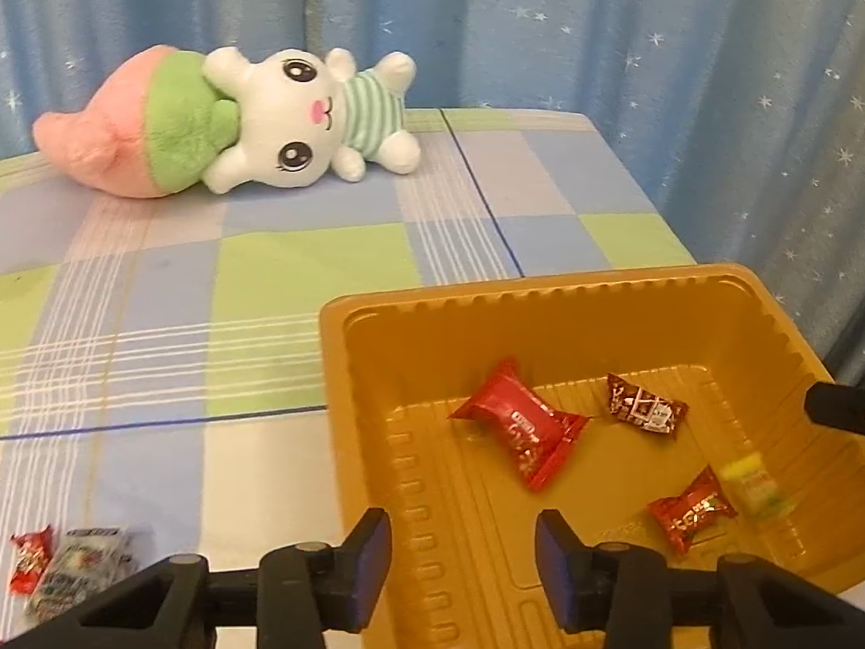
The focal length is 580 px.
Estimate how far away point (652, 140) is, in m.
0.817
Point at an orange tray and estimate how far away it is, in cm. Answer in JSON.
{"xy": [702, 336], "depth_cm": 36.4}
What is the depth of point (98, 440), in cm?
29.7
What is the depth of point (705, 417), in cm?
34.8
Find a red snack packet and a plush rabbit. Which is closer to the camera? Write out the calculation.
Red snack packet: pixel (538, 434), depth ≈ 30.0 cm
Plush rabbit: pixel (310, 116), depth ≈ 43.0 cm
Comparison: 30.0 < 43.0
Closer to the camera: red snack packet
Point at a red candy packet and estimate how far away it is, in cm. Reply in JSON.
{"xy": [35, 553], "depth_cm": 23.1}
